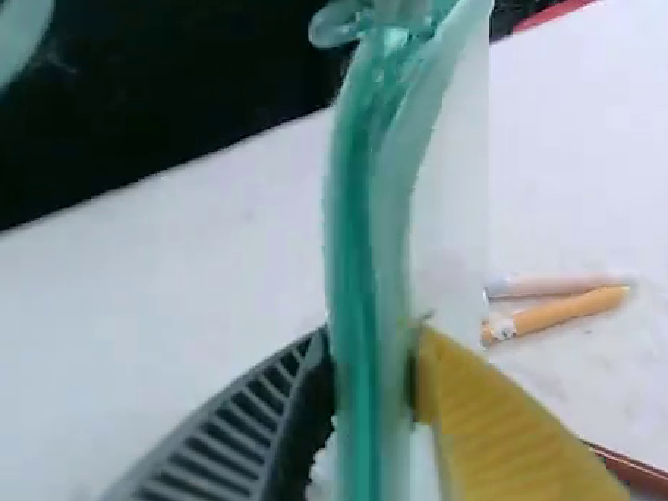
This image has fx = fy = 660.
**Question:** how far between the surface at (85, 239) and the surface at (355, 119)
In centimeters, please.
**Answer:** Roughly 41 centimetres in a straight line.

**Question:** how far the surface at (580, 330) from the surface at (110, 265)
In centimeters, please.
**Answer:** 31 centimetres or so.

**Question:** depth from camera for the surface at (265, 216)
In centimeters, please.
**Answer:** Looks like 47 centimetres.

**Question:** How far does the surface at (580, 330) lie from the point of view of this shot in centimeters?
**Answer:** Roughly 34 centimetres.

